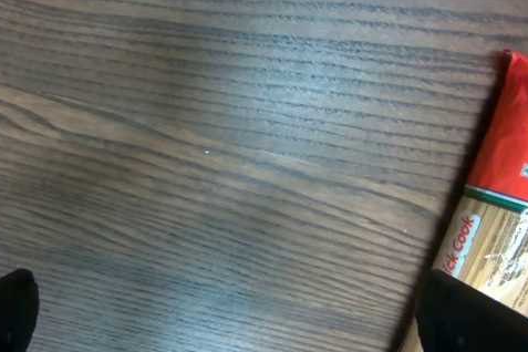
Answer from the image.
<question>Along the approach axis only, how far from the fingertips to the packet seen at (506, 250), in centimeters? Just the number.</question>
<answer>6</answer>
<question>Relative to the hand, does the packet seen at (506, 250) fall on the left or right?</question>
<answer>right</answer>
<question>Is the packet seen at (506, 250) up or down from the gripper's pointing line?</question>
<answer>down</answer>
